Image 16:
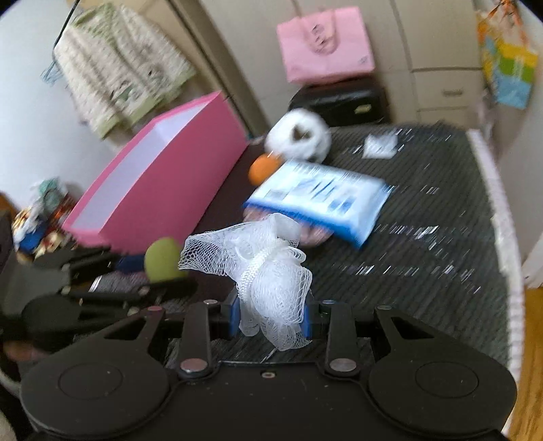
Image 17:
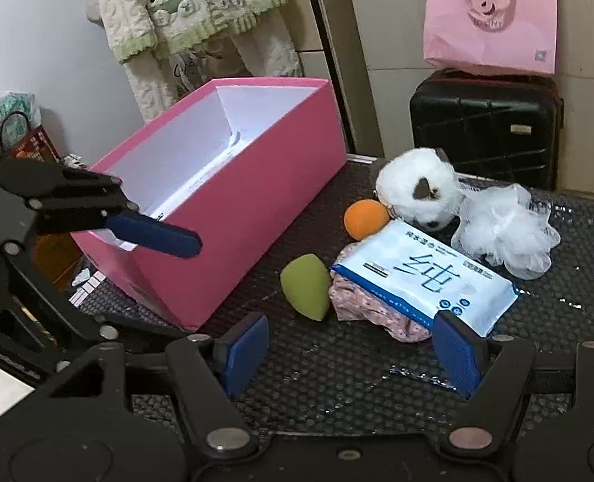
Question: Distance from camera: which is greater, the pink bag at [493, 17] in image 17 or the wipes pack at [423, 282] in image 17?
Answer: pink bag

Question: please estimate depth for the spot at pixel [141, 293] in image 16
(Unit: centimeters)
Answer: 16.2

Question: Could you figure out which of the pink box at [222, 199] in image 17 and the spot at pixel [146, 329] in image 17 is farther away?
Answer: pink box at [222, 199] in image 17

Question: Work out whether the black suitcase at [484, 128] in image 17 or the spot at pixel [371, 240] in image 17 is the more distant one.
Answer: black suitcase at [484, 128] in image 17

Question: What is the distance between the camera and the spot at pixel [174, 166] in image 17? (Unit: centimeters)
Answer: 53.0

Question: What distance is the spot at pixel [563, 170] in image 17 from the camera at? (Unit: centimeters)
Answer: 99.9

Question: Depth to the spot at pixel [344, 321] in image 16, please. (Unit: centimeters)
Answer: 7.8

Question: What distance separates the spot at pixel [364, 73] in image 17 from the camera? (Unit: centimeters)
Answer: 128.1

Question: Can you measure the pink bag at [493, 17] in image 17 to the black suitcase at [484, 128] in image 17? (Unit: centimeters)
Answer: 25.7

